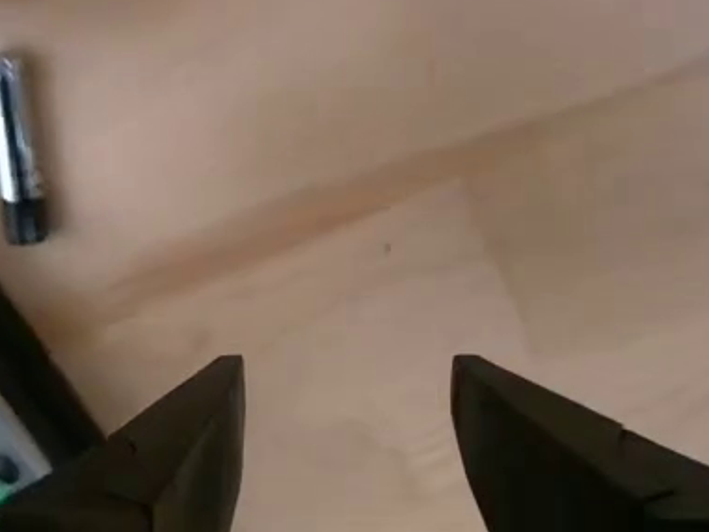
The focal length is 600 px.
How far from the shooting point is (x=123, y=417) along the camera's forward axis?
0.161 metres

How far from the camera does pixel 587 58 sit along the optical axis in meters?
0.111

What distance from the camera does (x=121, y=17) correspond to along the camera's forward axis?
4.65 inches

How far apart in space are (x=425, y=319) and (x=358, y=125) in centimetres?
4.5

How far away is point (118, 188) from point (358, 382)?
72mm

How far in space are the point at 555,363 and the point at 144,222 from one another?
9.7 cm

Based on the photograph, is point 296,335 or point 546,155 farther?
point 296,335

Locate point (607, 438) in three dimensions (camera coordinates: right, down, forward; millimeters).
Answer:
(30, 21, 75)

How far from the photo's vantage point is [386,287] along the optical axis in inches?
5.29

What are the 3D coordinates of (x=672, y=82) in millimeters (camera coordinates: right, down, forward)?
(55, -32, 111)

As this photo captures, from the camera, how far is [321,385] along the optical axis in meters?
0.147

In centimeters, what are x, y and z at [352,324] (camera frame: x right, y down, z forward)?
(-0.1, 1.3, 13.9)

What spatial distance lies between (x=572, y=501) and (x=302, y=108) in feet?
0.278

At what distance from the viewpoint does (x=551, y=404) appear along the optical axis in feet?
0.280

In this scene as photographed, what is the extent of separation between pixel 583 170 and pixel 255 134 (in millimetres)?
64

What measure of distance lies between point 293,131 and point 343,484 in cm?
9.3

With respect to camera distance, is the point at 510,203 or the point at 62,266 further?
the point at 62,266

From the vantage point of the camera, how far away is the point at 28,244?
0.138m

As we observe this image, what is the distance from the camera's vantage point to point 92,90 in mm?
125

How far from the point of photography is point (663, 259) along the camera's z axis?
124mm

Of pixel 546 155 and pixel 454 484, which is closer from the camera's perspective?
pixel 546 155
